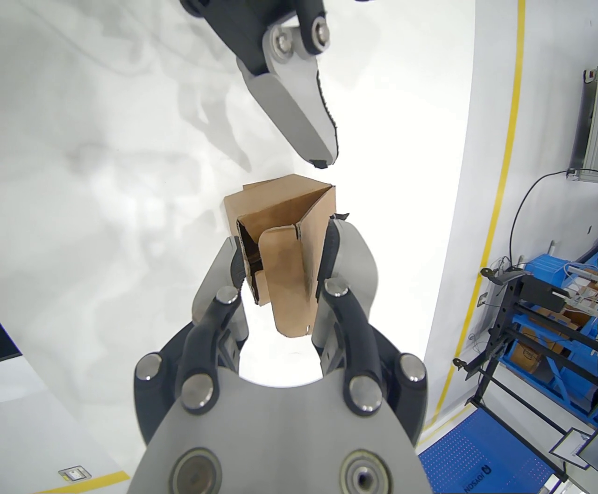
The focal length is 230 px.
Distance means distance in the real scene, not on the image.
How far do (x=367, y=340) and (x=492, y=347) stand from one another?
284.4 cm

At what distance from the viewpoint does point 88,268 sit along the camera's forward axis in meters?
0.214

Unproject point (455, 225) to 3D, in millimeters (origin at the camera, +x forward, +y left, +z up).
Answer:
(1363, -1080, 84)

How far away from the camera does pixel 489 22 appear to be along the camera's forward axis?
3.271 feet

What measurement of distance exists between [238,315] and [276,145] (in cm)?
19.2

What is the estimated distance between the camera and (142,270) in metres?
0.231

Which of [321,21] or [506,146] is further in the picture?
[506,146]

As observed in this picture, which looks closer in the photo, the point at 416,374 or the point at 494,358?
the point at 416,374

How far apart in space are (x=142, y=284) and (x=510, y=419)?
3972 mm

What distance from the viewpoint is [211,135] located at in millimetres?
210

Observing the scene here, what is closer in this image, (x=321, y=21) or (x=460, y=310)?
(x=321, y=21)

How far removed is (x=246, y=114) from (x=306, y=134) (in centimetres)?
15.3

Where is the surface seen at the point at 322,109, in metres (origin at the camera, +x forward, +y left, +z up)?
(0.084, -0.014, 0.049)

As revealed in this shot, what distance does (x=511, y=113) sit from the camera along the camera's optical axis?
1.254 meters

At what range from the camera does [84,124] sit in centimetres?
17.7

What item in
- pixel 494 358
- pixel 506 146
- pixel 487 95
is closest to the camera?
pixel 487 95

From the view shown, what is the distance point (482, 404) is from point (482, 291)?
2.020m

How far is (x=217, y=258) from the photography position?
0.353ft

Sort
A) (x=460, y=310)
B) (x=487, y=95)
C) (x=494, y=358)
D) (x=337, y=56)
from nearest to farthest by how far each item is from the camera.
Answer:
(x=337, y=56)
(x=487, y=95)
(x=460, y=310)
(x=494, y=358)

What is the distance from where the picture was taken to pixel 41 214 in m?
0.187

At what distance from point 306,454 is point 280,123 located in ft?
0.338

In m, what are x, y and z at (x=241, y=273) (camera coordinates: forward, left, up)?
(0.110, 0.022, -0.017)

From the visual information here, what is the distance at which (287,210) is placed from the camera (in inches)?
6.10
